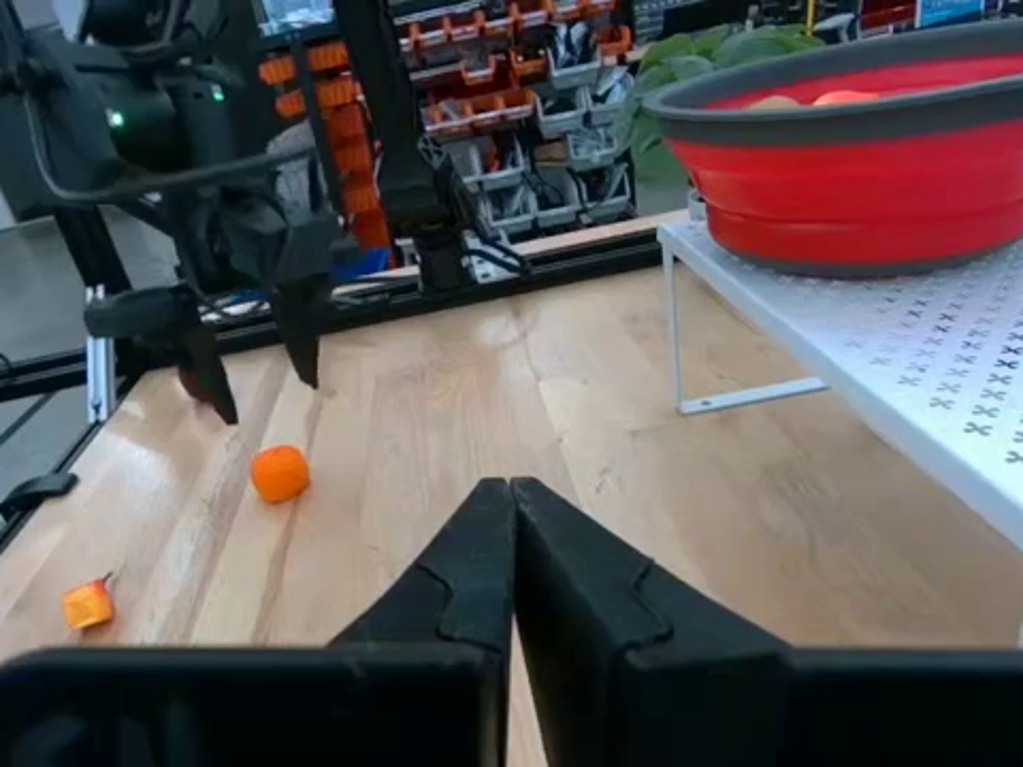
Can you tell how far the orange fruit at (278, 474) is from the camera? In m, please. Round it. The camera is 0.49 m from the orange fruit at (278, 474).
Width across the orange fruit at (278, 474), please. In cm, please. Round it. I'd estimate 4 cm.
